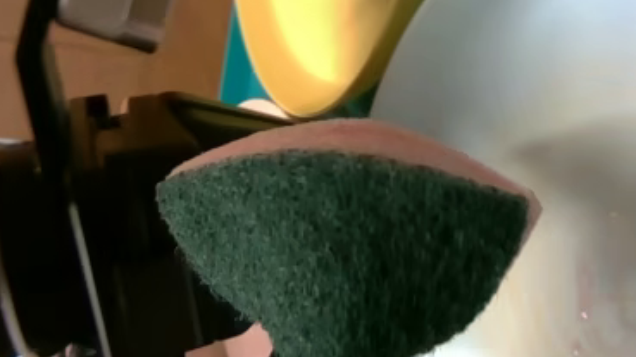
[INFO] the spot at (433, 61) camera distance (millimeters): 170
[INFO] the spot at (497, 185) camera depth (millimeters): 74
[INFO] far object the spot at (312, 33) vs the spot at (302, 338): spot at (312, 33)
